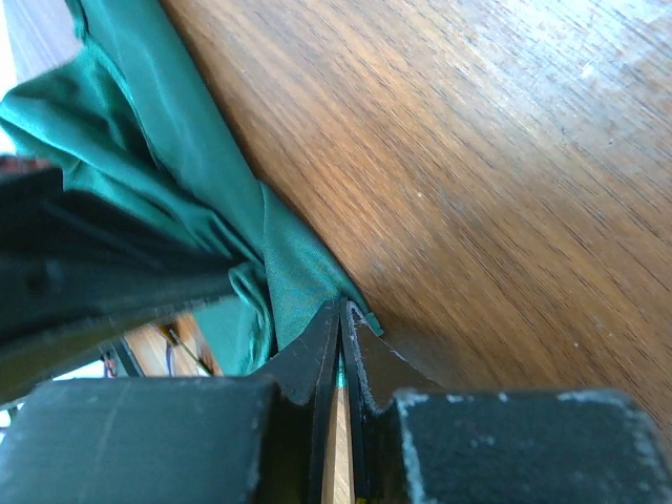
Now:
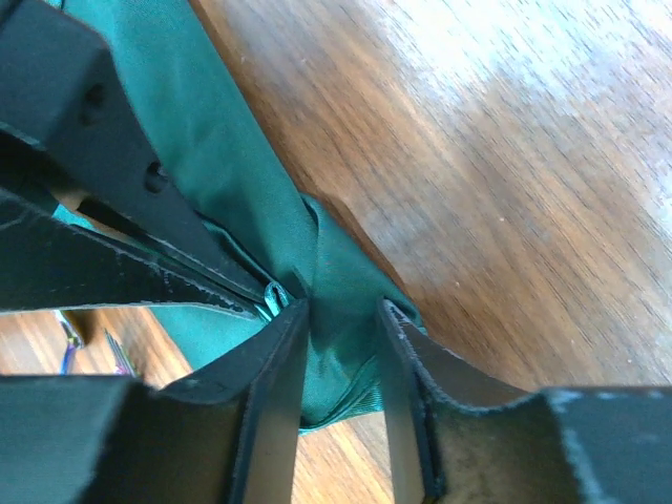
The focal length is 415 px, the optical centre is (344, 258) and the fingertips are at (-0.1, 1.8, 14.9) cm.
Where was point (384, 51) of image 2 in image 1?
[294, 45]
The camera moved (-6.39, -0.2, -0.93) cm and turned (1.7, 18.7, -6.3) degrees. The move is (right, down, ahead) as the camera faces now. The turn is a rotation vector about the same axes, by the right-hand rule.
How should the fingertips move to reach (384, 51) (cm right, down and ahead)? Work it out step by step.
In image 1: (294, 45)
Lens distortion: small
With the camera's turn undone = (294, 45) rotated by (-1.7, -18.7, 6.3) degrees = (174, 30)
Parallax in x = 174 - 384 = -210 px
Pixels from centre = 174 - 344 = -170 px
Depth = (focal length · move right - pixels from centre · move ahead) / parallax = (415 · (-6.39) - (-170) · (-0.93)) / (-210) = (-2651.85 - 158.1) / (-210) = -2809.95 / (-210) = 13.4 cm
Right of the camera = (x - centre x) · depth / focal length = (384 - 344) · 13.4 / 415 = 1.3 cm
Down from the camera = (y - centre y) · depth / focal length = (51 - 258) · 13.4 / 415 = -6.7 cm
Offset = (right, down, depth) - fingertips = (1.3, -6.7, 13.4) - (-0.1, 1.8, 14.9) = (1.4, -8.5, -1.5) cm
Between the fingers? no
